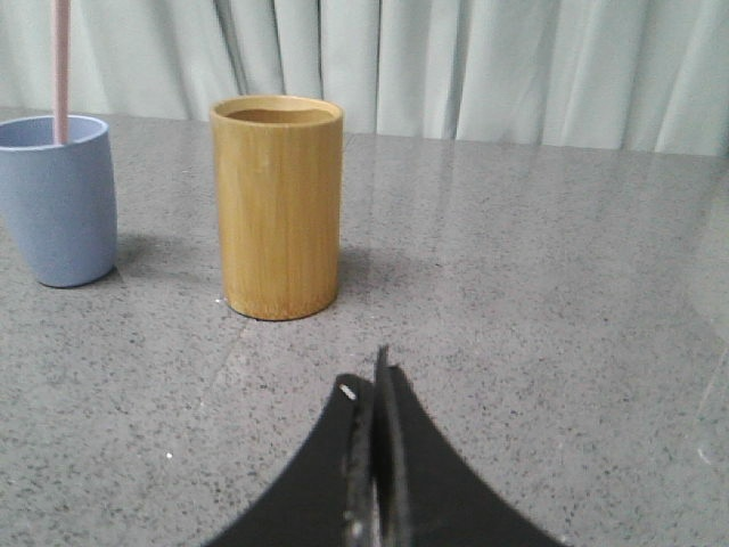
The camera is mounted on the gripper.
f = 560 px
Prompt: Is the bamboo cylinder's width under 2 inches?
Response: no

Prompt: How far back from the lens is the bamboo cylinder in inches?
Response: 12.3

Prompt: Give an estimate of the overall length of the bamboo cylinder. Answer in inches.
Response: 5.8

